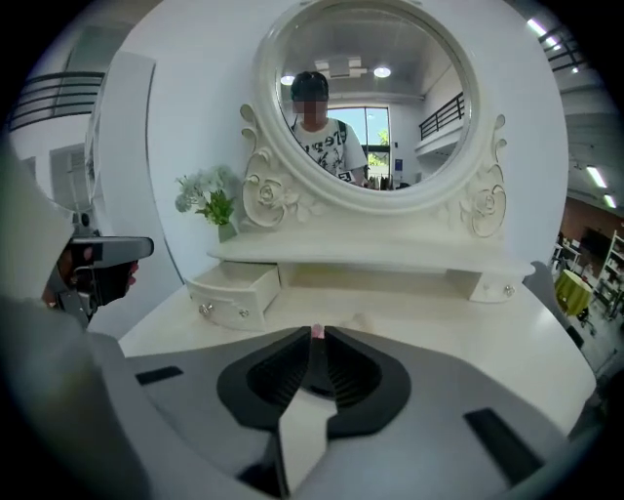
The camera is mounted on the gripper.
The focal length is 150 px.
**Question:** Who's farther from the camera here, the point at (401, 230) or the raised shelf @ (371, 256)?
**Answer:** point at (401, 230)

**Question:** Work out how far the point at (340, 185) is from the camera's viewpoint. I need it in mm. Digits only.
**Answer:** 274

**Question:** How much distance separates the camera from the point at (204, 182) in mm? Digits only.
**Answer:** 247

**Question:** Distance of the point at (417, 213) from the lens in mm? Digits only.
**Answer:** 264

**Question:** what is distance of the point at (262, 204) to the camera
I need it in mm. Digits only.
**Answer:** 322

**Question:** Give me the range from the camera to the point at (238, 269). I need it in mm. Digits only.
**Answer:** 302

